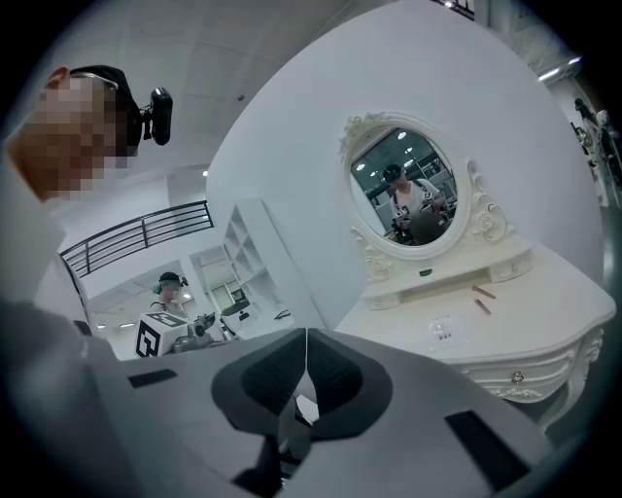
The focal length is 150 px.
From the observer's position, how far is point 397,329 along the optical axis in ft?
1.49

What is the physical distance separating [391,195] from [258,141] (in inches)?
49.80

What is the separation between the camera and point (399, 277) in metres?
0.64

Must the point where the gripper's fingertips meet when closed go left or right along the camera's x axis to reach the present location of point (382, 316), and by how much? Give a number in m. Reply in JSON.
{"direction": "right", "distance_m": 0.336}

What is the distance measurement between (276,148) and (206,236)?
9.105 ft

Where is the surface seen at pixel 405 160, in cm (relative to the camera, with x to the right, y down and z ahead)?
(42.1, -42.0, 49.8)

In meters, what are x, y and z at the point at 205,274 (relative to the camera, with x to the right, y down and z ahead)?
(-2.942, 0.513, 3.678)

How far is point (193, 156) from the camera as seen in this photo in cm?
280.0

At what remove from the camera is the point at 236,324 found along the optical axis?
2.01 metres

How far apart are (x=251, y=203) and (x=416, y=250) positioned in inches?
52.29

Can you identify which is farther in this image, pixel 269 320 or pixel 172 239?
pixel 172 239

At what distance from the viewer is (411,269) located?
1.951 ft

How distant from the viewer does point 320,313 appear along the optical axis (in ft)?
4.20

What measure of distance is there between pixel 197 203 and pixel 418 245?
422.4cm

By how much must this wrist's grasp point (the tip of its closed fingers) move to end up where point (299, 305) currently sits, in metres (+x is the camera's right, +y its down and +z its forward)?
(-0.066, 0.361, 1.092)

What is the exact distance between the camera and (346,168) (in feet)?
2.16

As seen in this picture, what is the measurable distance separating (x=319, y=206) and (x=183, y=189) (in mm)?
4197

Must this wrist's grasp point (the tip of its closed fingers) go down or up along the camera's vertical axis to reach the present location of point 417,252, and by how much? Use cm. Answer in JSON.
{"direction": "up", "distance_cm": 7.2}

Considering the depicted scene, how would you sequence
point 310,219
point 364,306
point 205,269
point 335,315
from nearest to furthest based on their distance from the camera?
point 364,306 → point 310,219 → point 335,315 → point 205,269

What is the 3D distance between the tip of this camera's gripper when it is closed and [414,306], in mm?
617

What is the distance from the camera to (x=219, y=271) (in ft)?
12.84

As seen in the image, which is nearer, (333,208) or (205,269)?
(333,208)

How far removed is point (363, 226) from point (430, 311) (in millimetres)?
475

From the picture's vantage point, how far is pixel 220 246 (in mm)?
2981

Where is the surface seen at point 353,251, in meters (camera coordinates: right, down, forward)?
(0.264, -0.031, 0.840)

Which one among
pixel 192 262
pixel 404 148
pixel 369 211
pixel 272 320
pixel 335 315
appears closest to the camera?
pixel 404 148

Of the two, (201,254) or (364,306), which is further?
(201,254)
